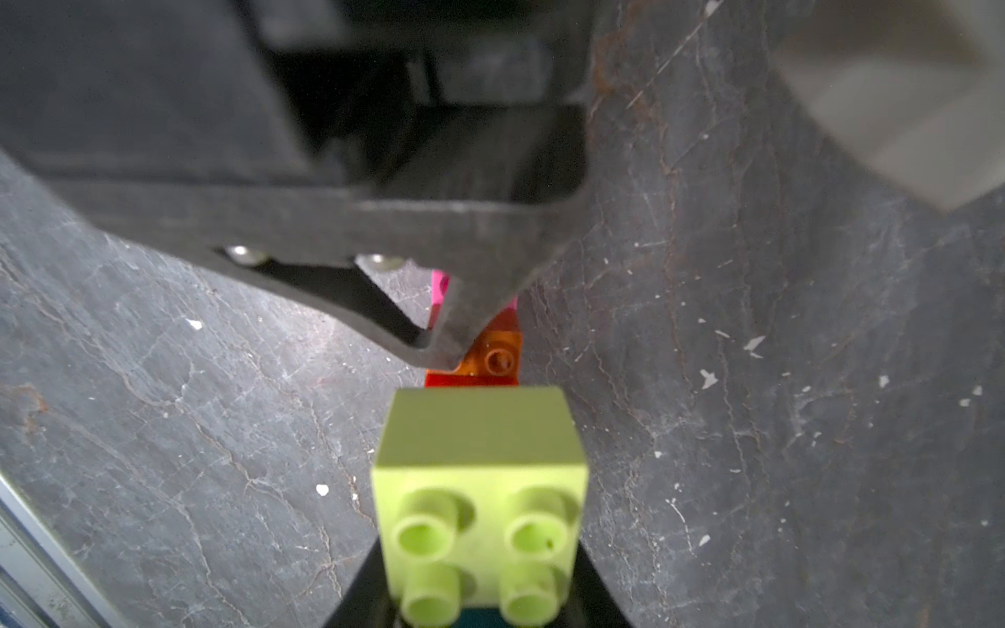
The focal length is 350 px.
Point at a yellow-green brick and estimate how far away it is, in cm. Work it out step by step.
Location: (479, 467)
Opposite edges: (376, 508), (582, 505)
Apparent size = √((582 - 376)² + (508 - 505)²) = 206 px
True size ≈ 3.6 cm
Depth = focal length · true size / apparent size = 350 · 3.6 / 206 = 6.1 cm
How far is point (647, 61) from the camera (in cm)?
12.0
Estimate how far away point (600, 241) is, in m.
0.14
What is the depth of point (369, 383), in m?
0.16
